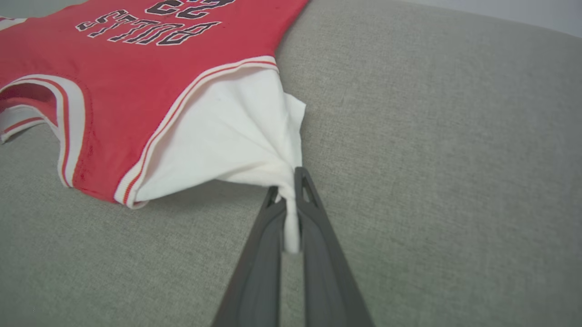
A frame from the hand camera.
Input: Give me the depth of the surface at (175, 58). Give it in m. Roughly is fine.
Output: The surface at (175, 58) has a depth from the camera of 0.20m.
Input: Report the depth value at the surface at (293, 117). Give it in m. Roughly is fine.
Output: Looking through the camera, the surface at (293, 117) is about 0.15m away.
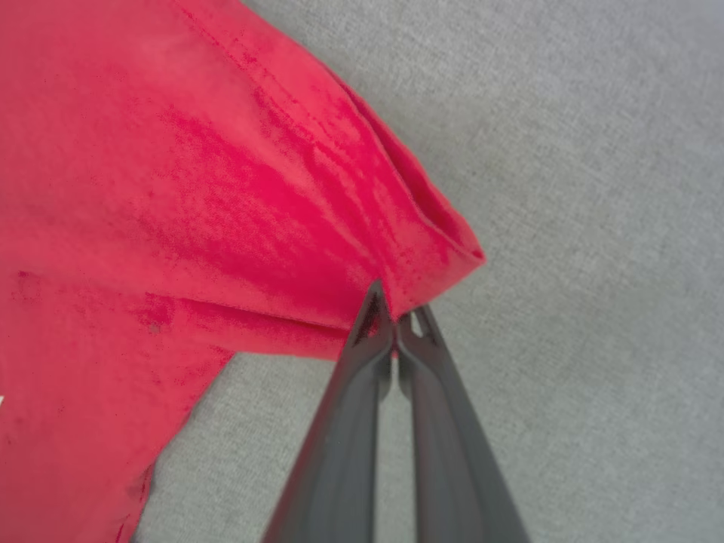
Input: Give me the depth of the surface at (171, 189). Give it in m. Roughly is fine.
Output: The surface at (171, 189) has a depth from the camera of 0.14m.
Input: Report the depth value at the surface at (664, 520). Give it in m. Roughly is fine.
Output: Looking through the camera, the surface at (664, 520) is about 0.18m away.
